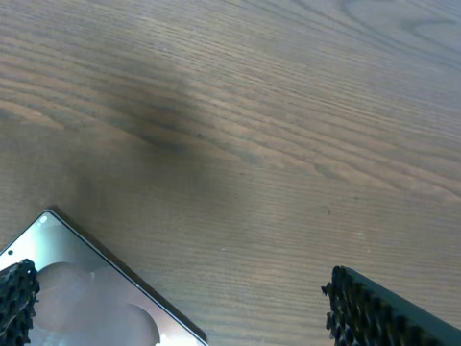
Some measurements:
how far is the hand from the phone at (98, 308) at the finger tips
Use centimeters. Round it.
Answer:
16 cm
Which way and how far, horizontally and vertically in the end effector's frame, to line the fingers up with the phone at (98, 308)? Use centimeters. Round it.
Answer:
left: 7 cm / down: 11 cm
